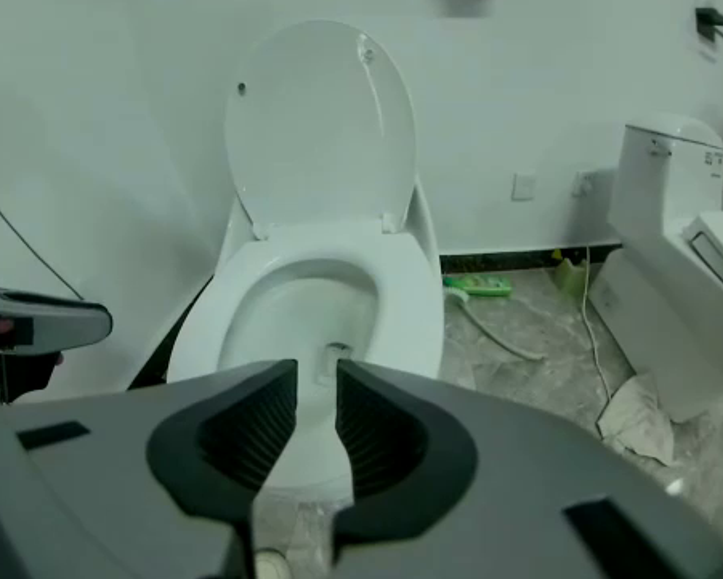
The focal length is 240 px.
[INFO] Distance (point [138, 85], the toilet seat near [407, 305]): 111.4 centimeters.
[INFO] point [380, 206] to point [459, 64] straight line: 50.5 centimeters.
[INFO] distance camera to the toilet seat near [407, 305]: 31.4 centimeters.
